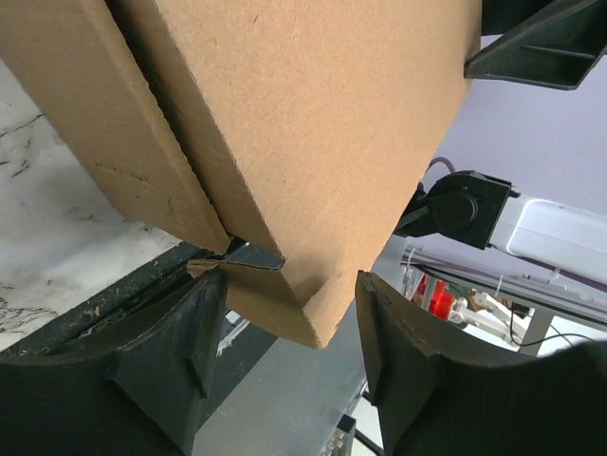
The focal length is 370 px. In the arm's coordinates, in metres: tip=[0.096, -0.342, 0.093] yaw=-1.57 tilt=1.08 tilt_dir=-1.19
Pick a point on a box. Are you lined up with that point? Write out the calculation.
Box: pixel (306, 113)
Going straight down, the gripper lands at: (289, 279)
Error right in the image ≈ 0.002 m
Error up in the image ≈ 0.065 m
Image right, in the arm's axes = (cos(yaw), sin(yaw)) = (cos(-1.57), sin(-1.57)) = (0.001, -1.000)
Image up, in the arm's axes = (-sin(yaw), cos(yaw)) = (1.000, 0.001)
Move = error right × image right + error up × image up = 0.002 × (0.001, -1.000) + 0.065 × (1.000, 0.001) = (0.065, -0.002) m
Goal = tip + move = (0.096, -0.342) + (0.065, -0.002) = (0.161, -0.344) m
Length of the move = √(0.065² + (-0.002)²) = 0.065 m
Lined up (within 0.02 m)? 0.065 ≥ 0.02, so no
